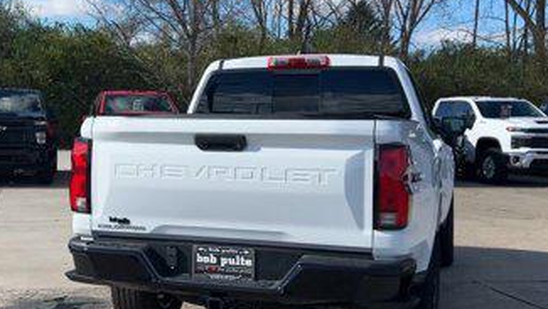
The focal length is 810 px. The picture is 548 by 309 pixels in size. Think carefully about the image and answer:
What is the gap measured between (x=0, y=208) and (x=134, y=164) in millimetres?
8063

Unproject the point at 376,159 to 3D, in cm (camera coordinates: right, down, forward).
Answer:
(52, 3, 424)

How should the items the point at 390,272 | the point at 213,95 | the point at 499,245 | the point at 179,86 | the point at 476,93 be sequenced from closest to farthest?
the point at 390,272 → the point at 213,95 → the point at 499,245 → the point at 179,86 → the point at 476,93

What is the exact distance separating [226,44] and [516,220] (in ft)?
49.1

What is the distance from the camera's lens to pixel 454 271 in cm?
845

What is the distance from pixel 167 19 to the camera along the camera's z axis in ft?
80.2

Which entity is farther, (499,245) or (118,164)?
(499,245)

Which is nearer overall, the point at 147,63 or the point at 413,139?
the point at 413,139

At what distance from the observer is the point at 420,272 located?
462 centimetres

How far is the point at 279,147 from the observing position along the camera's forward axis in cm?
438

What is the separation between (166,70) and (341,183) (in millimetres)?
21792

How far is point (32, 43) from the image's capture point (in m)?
27.7

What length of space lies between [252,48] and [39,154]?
12.6 metres

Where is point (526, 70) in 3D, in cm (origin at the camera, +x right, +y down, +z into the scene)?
(963, -324, 3248)

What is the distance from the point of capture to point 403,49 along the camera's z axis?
31.0 metres

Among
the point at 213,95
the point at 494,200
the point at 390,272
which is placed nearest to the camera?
the point at 390,272

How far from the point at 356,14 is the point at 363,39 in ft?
4.54

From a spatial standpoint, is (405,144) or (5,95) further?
(5,95)

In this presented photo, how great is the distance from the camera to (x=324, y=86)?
6.43 m

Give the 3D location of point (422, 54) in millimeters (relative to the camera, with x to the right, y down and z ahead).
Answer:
(5694, -3860, 32323)

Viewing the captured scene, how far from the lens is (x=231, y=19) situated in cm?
2544

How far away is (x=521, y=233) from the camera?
11.0m

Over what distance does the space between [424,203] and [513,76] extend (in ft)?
94.8
